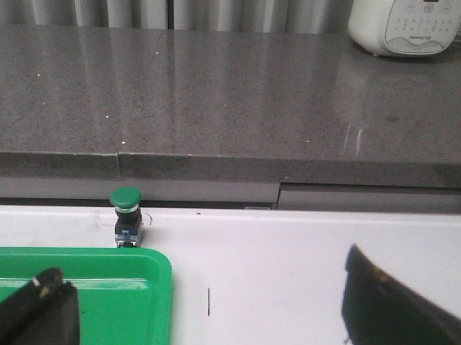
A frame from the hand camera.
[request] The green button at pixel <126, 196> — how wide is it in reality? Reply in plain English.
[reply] Something like 0.035 metres.
